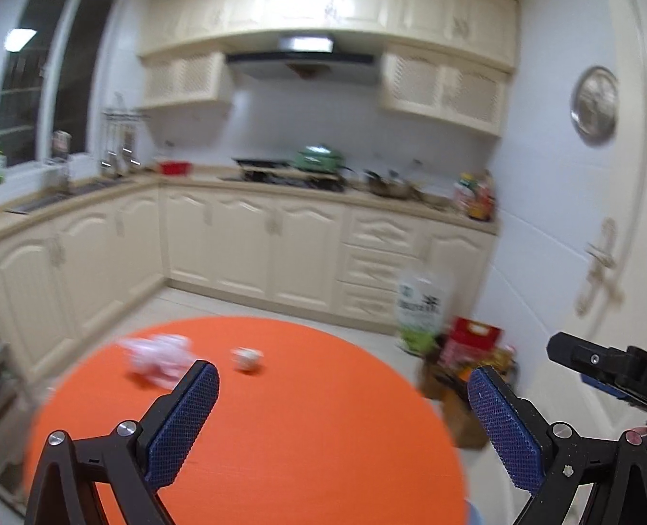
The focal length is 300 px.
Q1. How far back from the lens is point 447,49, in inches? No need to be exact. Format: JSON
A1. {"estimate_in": 53}

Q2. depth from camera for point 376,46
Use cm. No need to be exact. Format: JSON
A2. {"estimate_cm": 157}

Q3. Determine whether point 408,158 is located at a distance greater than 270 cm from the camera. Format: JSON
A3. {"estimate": false}

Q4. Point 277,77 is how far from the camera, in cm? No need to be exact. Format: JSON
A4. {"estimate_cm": 189}

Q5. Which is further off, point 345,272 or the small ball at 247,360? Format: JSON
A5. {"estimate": "point 345,272"}

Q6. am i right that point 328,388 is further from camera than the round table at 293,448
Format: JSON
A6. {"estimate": true}

